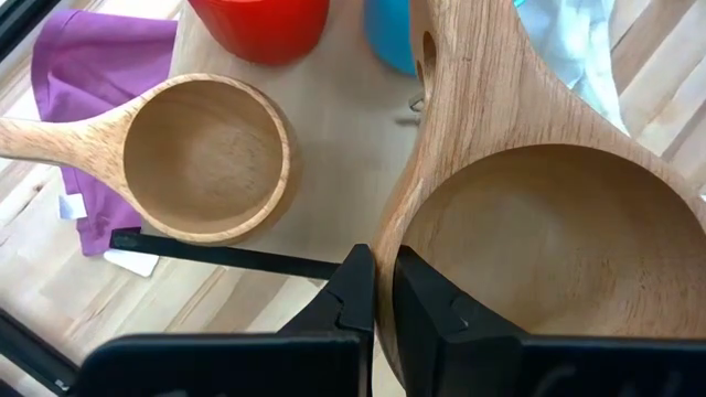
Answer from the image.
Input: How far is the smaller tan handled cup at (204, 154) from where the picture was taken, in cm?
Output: ~23.0 centimetres
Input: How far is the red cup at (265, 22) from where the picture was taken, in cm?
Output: ~18.1 centimetres
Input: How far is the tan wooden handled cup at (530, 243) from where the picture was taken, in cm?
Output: ~13.6 centimetres
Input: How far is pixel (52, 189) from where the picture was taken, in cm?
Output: ~35.2 centimetres
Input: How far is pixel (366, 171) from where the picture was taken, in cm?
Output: ~24.4 centimetres
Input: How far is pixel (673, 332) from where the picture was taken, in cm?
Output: ~10.3 centimetres
